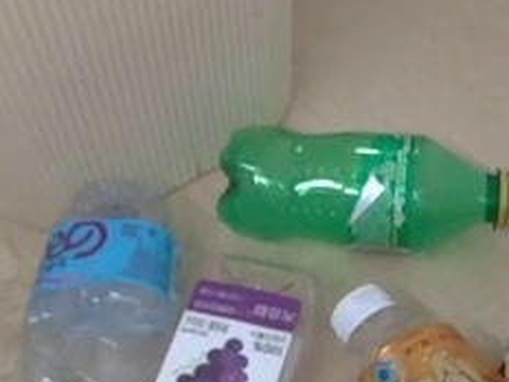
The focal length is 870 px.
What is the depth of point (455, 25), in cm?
59.3
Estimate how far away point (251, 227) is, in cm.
45.2
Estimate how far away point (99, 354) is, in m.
0.397
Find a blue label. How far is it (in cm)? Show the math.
Position in the image: (86, 249)
Opposite edges: (45, 253), (175, 258)
Size in pixels = sqrt((175 - 45)^2 + (258 - 253)^2) = 130 px
True size: about 6.4 cm
Distance from the camera = focal length * true size / size in pixels = 870 * 6.4 / 130 = 42.8 cm
